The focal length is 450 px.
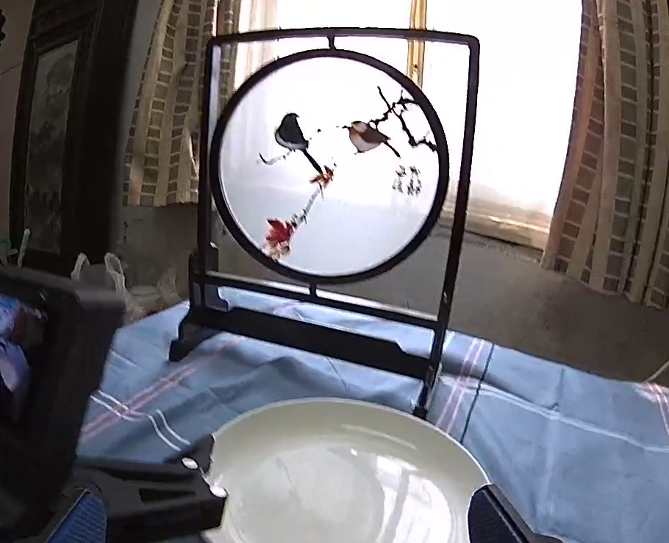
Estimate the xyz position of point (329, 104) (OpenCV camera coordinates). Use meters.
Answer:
(-0.002, -0.205, 0.527)

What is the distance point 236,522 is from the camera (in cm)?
30.5

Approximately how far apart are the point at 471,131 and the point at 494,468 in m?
0.361

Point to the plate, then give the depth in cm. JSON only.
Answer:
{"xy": [348, 504], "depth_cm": 34.5}

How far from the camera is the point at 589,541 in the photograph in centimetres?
31.3

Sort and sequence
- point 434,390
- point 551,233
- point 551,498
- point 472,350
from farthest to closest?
point 551,233, point 472,350, point 434,390, point 551,498

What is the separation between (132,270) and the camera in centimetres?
162.4

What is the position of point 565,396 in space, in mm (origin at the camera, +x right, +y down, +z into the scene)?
(346, 167, 589)

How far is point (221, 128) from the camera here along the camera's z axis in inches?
22.09

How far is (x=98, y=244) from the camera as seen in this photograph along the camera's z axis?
157.0cm

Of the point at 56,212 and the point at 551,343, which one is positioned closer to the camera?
the point at 551,343

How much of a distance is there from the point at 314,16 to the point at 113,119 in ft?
2.635

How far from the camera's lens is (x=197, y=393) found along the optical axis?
1.555ft

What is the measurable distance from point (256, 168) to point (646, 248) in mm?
846

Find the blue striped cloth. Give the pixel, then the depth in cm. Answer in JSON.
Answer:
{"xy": [580, 451], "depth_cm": 45.6}

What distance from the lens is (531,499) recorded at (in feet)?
1.221

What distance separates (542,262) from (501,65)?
56.7cm

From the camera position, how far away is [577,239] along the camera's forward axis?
94.8cm

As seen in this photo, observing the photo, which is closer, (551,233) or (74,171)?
(551,233)
